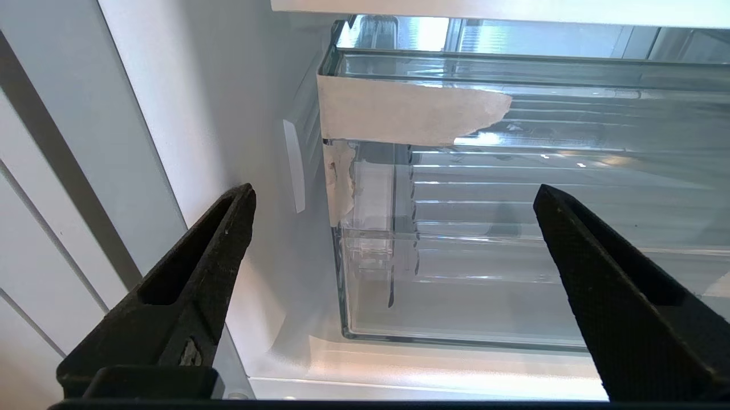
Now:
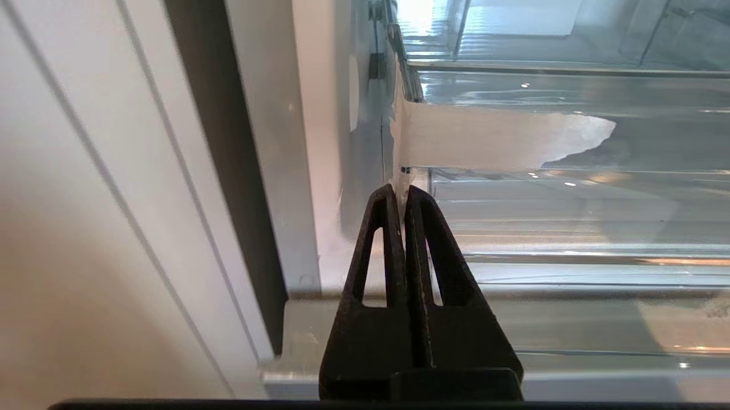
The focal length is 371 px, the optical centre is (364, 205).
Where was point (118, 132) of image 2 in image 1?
out of view
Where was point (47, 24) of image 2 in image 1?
out of view
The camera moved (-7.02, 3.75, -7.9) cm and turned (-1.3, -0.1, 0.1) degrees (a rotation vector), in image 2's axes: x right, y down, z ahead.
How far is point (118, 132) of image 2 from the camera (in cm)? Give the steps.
Match in image 1: out of view, so can't triangulate
Depth ≈ 22.0 cm
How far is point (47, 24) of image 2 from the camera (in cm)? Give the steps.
Match in image 1: out of view, so can't triangulate
Depth ≈ 18.1 cm
